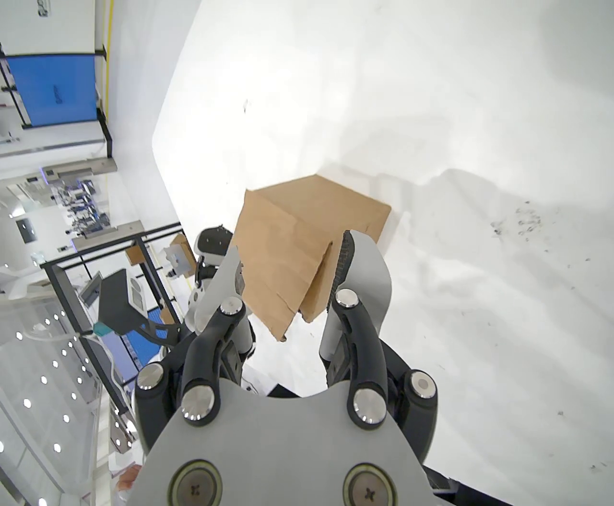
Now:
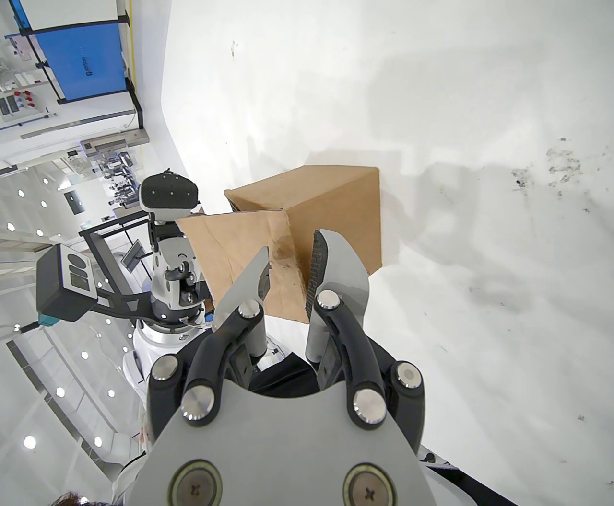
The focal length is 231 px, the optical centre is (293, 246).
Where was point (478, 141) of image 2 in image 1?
[464, 199]
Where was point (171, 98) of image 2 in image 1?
[165, 136]
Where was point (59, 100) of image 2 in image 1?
[24, 126]
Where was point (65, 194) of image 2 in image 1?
[17, 222]
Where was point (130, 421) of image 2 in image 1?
[79, 480]
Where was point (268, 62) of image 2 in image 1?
[282, 121]
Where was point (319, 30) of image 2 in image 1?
[334, 104]
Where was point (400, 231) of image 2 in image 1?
[401, 266]
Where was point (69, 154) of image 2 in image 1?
[28, 180]
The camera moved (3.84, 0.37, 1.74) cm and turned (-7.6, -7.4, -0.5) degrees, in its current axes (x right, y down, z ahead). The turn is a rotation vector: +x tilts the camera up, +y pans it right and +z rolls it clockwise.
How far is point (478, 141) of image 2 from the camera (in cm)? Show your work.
Match in image 1: (464, 199)
Lens distortion: too large to triangulate
Depth by eye ≈ 10.1 cm
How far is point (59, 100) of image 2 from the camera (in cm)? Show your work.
Match in image 1: (24, 126)
Lens distortion: too large to triangulate
Depth by eye ≈ 313.6 cm
